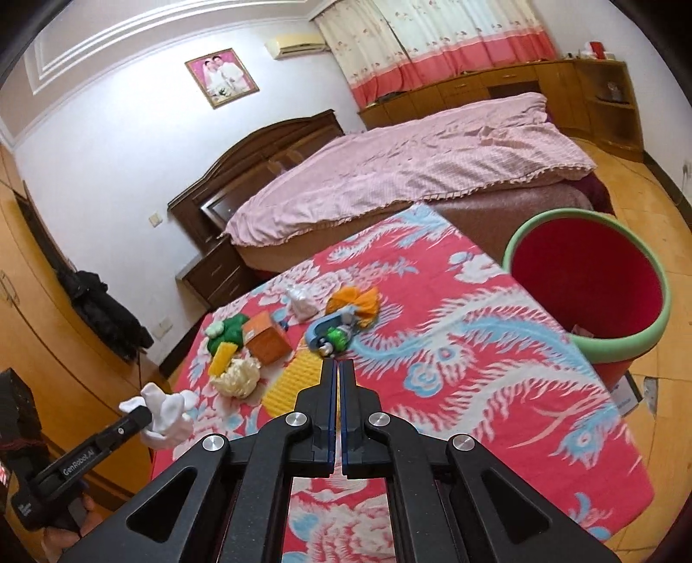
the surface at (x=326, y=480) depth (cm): 18.3
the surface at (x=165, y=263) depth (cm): 169.1
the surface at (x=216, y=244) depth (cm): 166.0
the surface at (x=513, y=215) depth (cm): 54.1
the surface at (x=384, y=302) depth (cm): 32.0
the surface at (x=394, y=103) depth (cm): 251.6
